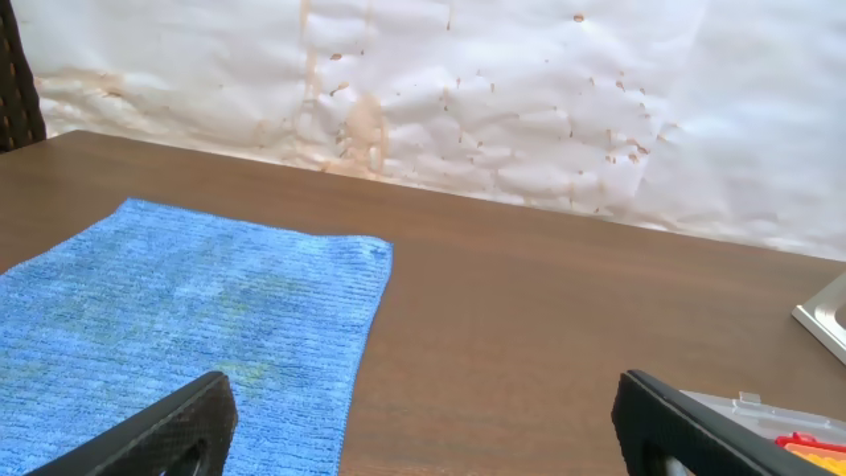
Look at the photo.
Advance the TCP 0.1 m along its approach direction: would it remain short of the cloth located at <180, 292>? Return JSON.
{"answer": true}

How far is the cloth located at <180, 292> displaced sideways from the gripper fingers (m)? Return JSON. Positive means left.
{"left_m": 0.211}

